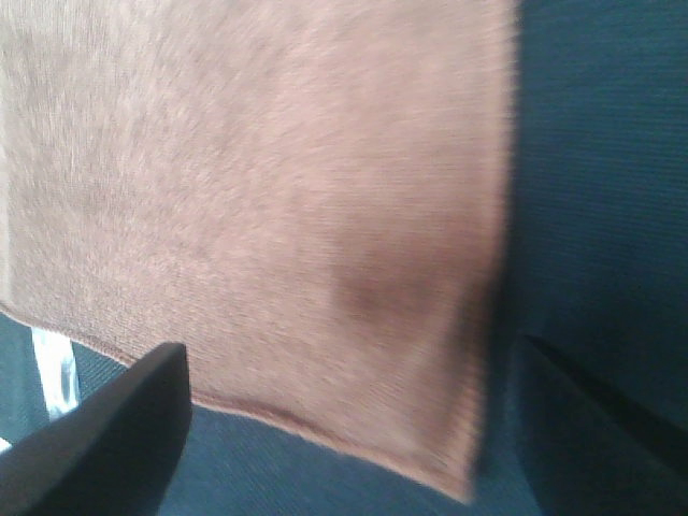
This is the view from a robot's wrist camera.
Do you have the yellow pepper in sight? no
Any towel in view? yes
